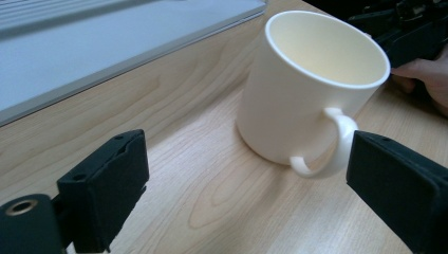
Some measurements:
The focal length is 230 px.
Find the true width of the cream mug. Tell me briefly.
Around 71 mm across.
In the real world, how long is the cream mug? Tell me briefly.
I'd guess 114 mm.
